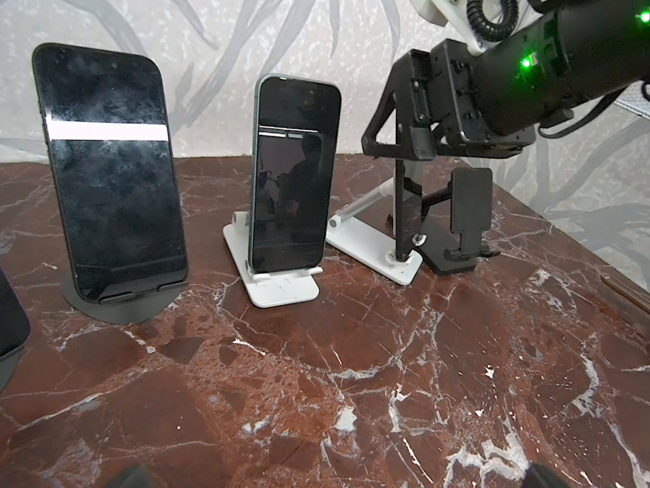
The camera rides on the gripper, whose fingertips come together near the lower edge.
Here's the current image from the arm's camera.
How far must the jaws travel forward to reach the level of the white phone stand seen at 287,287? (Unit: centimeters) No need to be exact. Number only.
24

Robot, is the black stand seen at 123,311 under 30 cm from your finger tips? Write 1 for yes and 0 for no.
1

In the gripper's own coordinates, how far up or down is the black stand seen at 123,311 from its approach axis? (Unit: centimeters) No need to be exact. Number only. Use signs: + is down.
7

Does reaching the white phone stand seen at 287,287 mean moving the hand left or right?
left

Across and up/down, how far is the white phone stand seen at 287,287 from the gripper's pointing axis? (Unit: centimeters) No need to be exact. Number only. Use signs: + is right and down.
[-4, 9]

